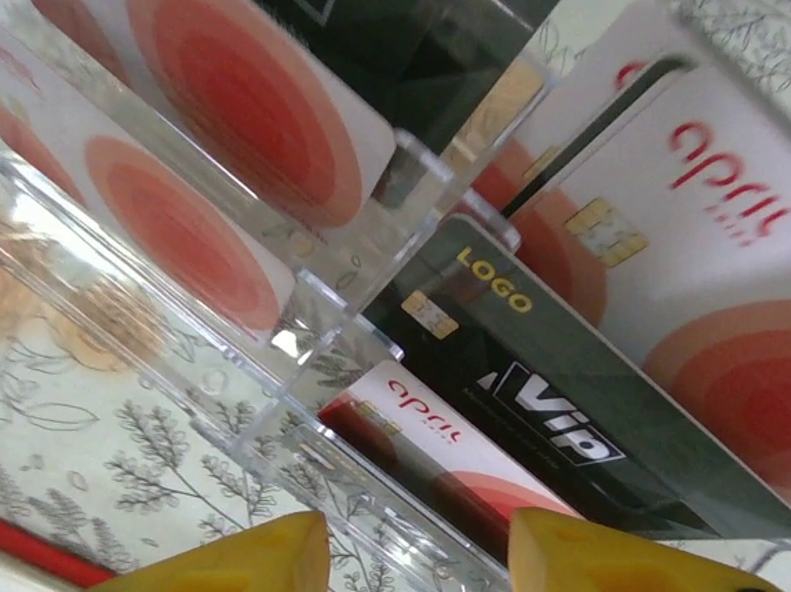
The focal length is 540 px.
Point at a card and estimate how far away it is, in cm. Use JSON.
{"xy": [494, 343], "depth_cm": 10.1}
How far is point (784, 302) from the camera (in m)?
0.079
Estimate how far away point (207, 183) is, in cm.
10.4
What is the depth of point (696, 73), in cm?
6.6
